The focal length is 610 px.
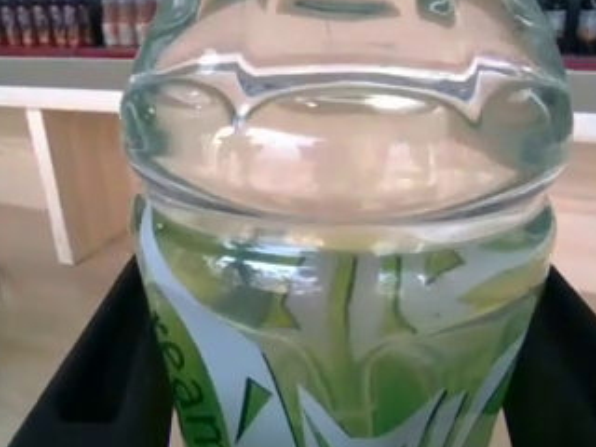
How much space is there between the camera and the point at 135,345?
0.092 meters

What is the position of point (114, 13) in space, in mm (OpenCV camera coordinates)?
(-629, -711, 2121)

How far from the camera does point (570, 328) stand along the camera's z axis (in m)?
0.097

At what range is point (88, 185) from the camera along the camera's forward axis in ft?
1.922

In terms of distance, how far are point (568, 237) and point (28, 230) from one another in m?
0.527

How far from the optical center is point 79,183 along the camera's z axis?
22.64 inches

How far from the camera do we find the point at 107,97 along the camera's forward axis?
0.494m

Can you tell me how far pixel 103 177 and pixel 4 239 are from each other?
135 millimetres

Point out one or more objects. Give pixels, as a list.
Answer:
- green-label bottle (338, 336)

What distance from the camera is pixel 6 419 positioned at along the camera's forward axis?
38.1cm

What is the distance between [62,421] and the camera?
0.077 m

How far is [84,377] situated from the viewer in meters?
0.085

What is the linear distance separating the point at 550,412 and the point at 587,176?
0.399 m

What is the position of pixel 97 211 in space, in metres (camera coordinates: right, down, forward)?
(-0.199, -0.011, 0.603)
